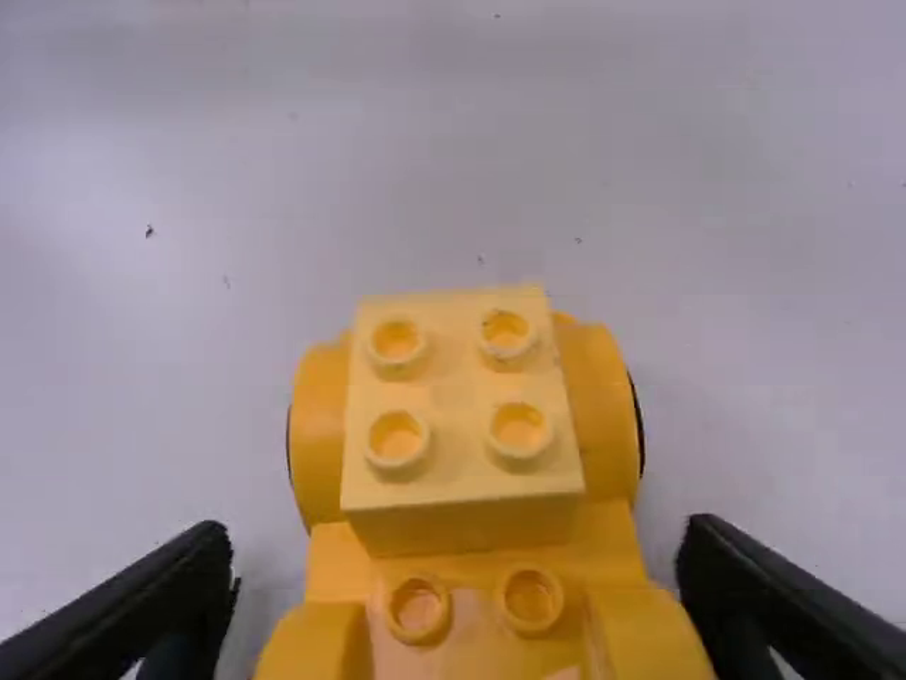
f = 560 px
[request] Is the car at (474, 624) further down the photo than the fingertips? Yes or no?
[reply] yes
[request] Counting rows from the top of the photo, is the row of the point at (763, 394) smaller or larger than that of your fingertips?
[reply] smaller
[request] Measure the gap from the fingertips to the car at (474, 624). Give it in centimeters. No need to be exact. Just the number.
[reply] 2
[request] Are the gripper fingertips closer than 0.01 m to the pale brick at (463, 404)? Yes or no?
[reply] no
